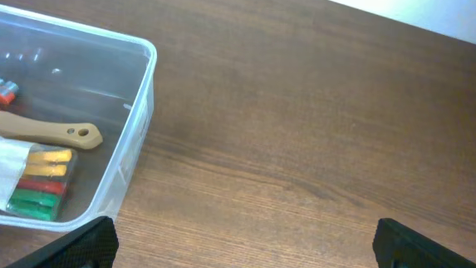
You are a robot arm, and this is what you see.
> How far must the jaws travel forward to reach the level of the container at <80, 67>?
Close to 24.0 centimeters.
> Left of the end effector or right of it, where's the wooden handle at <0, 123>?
Left, no doubt.
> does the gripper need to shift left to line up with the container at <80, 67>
yes
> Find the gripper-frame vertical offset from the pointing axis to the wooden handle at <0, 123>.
It's 3.6 centimeters down.
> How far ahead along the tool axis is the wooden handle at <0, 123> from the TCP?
I'd say 18.2 centimeters.
